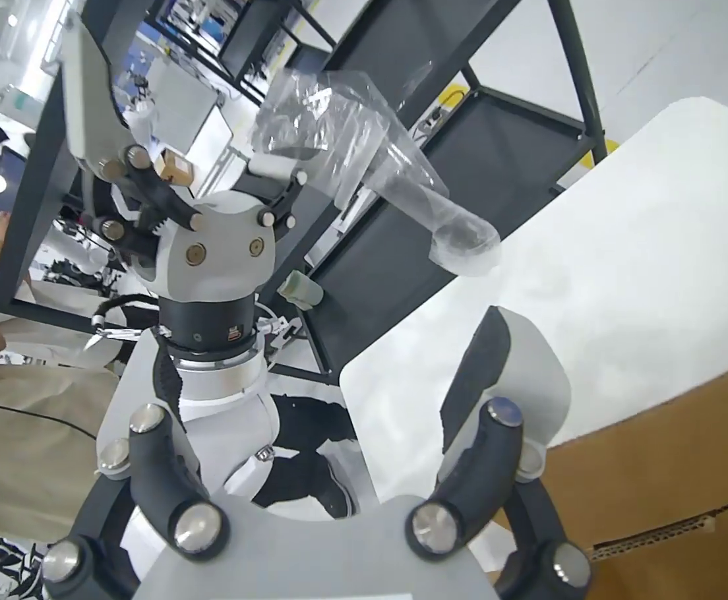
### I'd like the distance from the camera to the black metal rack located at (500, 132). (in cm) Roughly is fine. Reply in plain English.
From where the picture was taken, the black metal rack located at (500, 132) is about 77 cm away.

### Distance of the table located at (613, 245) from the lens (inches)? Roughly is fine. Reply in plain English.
Relative to the camera, the table located at (613, 245) sits at a depth of 15 in.

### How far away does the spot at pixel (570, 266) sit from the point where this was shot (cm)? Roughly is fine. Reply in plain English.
From where the picture was taken, the spot at pixel (570, 266) is about 39 cm away.

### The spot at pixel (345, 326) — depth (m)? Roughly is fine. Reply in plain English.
The camera is separated from the spot at pixel (345, 326) by 0.85 m.

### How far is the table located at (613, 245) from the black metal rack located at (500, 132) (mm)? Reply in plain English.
Straight-line distance, the table located at (613, 245) to the black metal rack located at (500, 132): 519 mm.

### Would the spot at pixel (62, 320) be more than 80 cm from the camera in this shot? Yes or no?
No.

